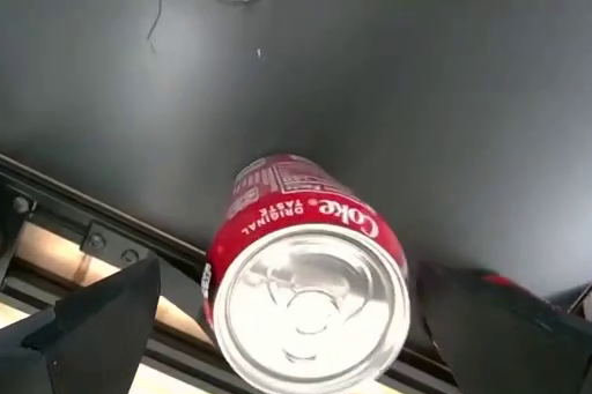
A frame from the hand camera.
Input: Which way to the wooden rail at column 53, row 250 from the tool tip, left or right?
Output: To line up with the wooden rail at column 53, row 250, the gripper must shift left.
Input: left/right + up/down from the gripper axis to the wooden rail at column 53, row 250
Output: To center the wooden rail at column 53, row 250 on the tool axis, the gripper moves 13.1cm to the left and 4.3cm down.
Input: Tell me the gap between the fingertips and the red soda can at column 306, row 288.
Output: The distance from the fingertips to the red soda can at column 306, row 288 is 1.0cm.
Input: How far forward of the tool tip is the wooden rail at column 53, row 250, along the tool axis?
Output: Along the gripper's pointing direction, the wooden rail at column 53, row 250 lies ahead of the fingertips by 10.6cm.
